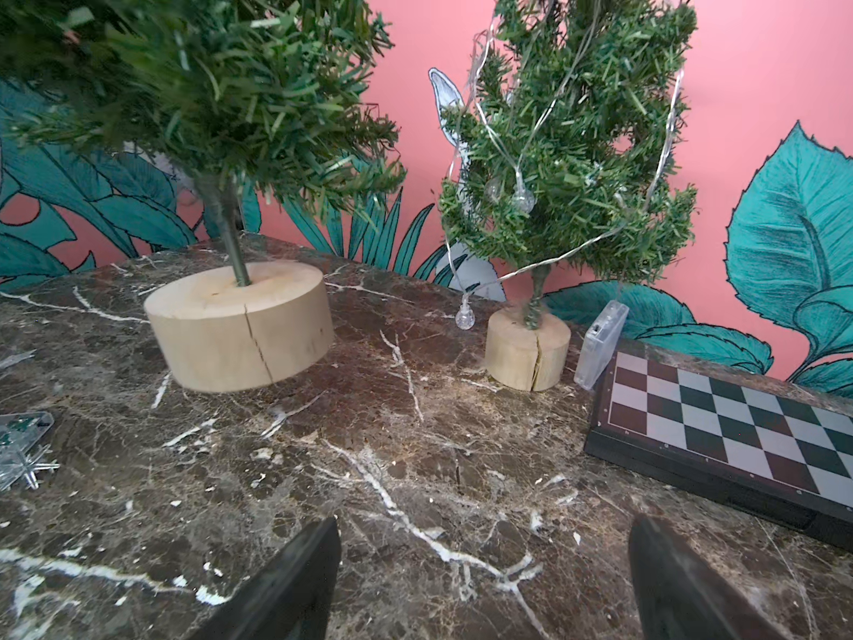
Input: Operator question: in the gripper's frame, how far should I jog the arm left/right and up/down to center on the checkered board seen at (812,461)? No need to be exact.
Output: right by 28 cm / down by 14 cm
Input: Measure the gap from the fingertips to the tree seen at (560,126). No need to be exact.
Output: 26 cm
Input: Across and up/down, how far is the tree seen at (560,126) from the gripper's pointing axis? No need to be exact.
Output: right by 6 cm / up by 9 cm
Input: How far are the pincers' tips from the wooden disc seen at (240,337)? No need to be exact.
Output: 19 cm
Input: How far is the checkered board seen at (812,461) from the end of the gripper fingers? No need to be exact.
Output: 36 cm
